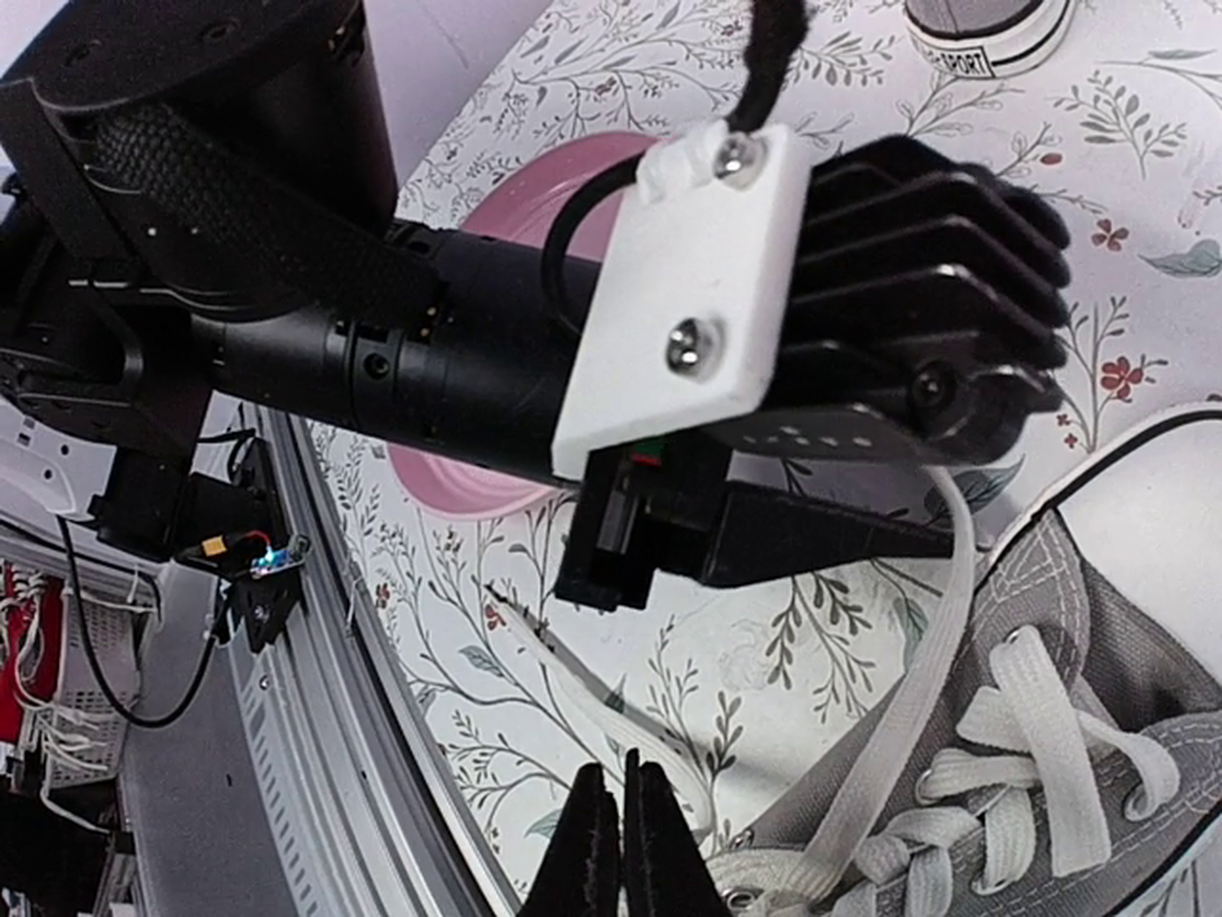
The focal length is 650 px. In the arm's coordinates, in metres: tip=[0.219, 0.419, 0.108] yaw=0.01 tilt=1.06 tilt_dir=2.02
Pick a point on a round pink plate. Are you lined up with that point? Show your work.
Round pink plate: at (455, 491)
Where the gripper would land if lowered straight down: (834, 761)
Offset right in the image ≈ -0.150 m
Offset up in the image ≈ 0.120 m
Image right, in the arm's axes = (cos(yaw), sin(yaw)) = (cos(0.01), sin(0.01)) = (1.000, 0.010)
Image up, in the arm's axes = (-sin(yaw), cos(yaw)) = (-0.010, 1.000)
Move = offset right * image right + offset up * image up = -0.150 * (1.000, 0.010) + 0.120 * (-0.010, 1.000) = (-0.151, 0.118) m
New position = tip + move = (0.219, 0.419) + (-0.151, 0.118) = (0.068, 0.537) m
Length of the move = sqrt((-0.151)^2 + 0.118^2) = 0.192 m
Lined up (within 0.02 m)? 0.192 >= 0.02, so no
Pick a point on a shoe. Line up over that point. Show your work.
Shoe: at (978, 39)
Where the gripper would land if lowered straight down: (834, 761)
Offset right in the image ≈ 0.117 m
Offset up in the image ≈ 0.220 m
Image right, in the arm's axes = (cos(yaw), sin(yaw)) = (cos(0.01), sin(0.01)) = (1.000, 0.010)
Image up, in the arm's axes = (-sin(yaw), cos(yaw)) = (-0.010, 1.000)
Move = offset right * image right + offset up * image up = 0.117 * (1.000, 0.010) + 0.220 * (-0.010, 1.000) = (0.115, 0.221) m
New position = tip + move = (0.219, 0.419) + (0.115, 0.221) = (0.334, 0.640) m
Length of the move = sqrt(0.115^2 + 0.221^2) = 0.249 m
Already lined up (within 0.02 m)? 0.249 >= 0.02, so no
